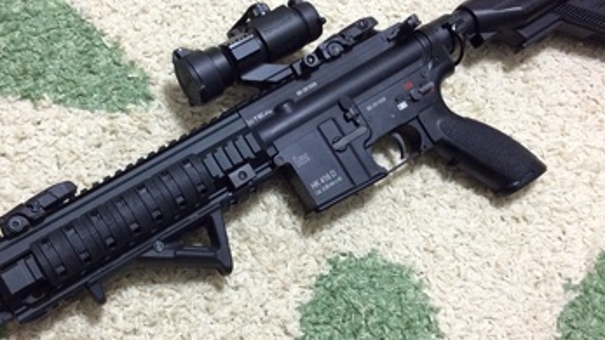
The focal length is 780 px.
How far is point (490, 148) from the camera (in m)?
0.702
